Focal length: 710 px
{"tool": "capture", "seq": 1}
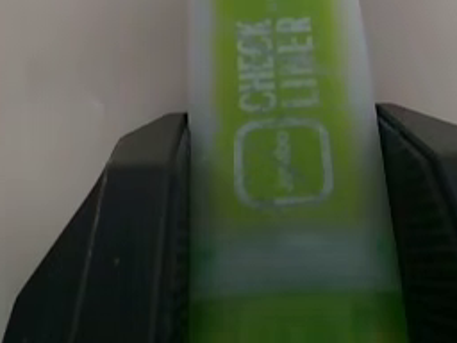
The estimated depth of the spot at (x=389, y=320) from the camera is 80 millimeters.
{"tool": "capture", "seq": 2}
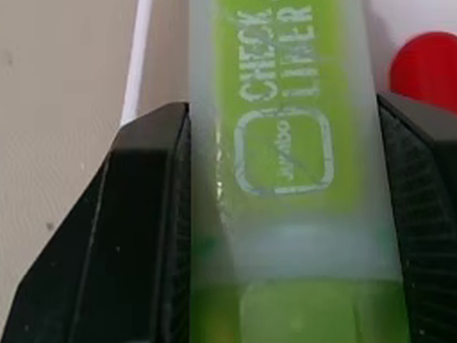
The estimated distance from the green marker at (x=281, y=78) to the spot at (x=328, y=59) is 7 millimeters.
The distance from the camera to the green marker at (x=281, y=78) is 92 millimeters.
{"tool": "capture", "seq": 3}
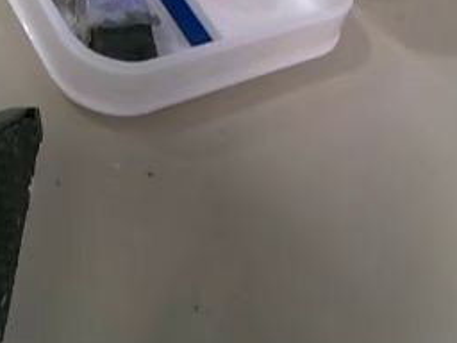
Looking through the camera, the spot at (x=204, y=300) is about 147 millimeters away.
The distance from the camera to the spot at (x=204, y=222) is 160 millimeters.
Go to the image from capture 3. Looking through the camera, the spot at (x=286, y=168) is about 175 millimeters away.
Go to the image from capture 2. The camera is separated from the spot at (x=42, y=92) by 142 millimeters.
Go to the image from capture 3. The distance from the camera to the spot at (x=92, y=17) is 171 millimeters.
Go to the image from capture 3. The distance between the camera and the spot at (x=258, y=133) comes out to 181 millimeters.
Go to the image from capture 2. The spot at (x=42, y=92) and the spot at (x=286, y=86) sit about 68 millimeters from each other.
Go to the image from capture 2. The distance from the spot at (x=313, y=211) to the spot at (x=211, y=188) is 13 millimeters.
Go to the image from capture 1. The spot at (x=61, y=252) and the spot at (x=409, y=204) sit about 38 millimeters from each other.
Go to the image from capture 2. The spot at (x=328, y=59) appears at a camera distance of 93 millimeters.
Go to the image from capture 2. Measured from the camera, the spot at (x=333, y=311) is 82 millimeters away.
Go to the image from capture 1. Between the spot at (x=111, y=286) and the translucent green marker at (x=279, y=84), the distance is 38 millimeters.
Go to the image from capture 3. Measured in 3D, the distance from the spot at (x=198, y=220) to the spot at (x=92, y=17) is 57 millimeters.
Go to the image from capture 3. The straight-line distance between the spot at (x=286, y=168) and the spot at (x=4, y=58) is 75 millimeters.
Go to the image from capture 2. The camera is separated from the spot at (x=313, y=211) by 85 millimeters.
